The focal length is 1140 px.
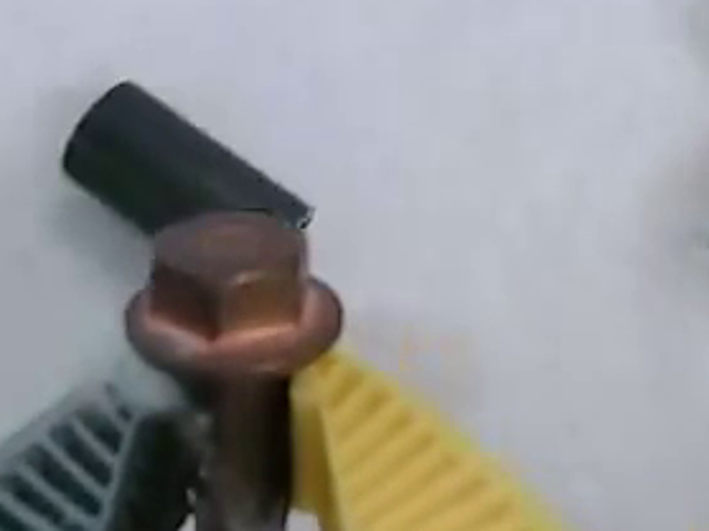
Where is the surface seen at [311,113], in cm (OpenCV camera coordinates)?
(-0.7, -2.5, 18.6)

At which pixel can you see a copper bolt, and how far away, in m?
(235, 298), 0.108 m

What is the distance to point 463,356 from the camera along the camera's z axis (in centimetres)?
18.0

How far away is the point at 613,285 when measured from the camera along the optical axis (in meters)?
0.181

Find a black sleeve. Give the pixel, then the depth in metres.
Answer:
(179,163), 0.170 metres

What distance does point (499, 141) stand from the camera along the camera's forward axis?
0.184 meters

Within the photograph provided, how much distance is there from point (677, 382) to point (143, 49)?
100 millimetres

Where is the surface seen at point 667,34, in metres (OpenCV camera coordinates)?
(0.050, -0.037, 0.185)

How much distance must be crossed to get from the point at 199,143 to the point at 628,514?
0.277 ft

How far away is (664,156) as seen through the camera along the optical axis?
0.600ft

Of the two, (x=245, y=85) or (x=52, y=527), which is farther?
(x=245, y=85)

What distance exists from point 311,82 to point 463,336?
0.048 meters

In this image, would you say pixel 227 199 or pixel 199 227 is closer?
pixel 199 227

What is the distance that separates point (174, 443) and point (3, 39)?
10.2cm

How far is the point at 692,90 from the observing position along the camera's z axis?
0.184 metres

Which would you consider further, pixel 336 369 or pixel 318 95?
pixel 318 95

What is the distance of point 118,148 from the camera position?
0.170m

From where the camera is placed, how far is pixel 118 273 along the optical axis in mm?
183

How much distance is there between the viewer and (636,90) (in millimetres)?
184
